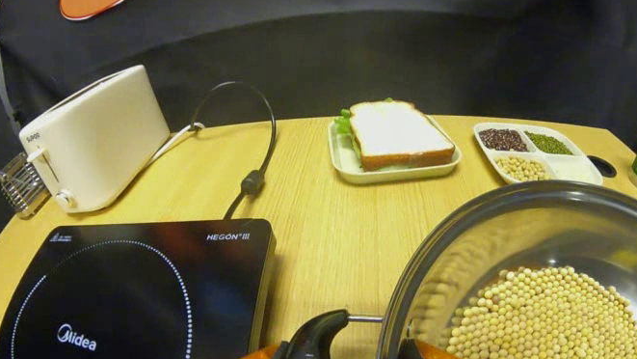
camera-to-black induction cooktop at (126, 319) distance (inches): 5.9
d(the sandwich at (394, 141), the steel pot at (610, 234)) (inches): 9.3
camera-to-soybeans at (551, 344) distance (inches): 5.1
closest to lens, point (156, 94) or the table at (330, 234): table at (330, 234)
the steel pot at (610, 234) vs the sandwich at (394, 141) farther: sandwich
